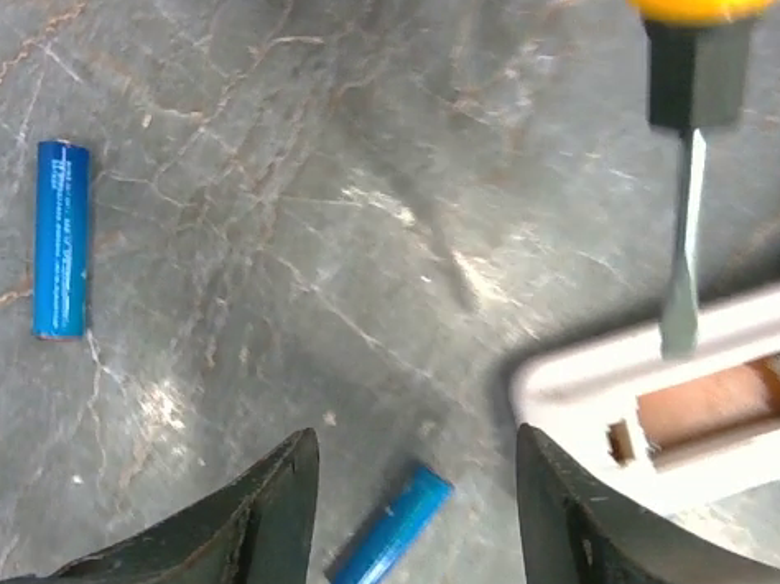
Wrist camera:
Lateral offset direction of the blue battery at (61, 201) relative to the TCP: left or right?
Should be left.
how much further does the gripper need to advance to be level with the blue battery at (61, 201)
Estimated 3.4 cm.
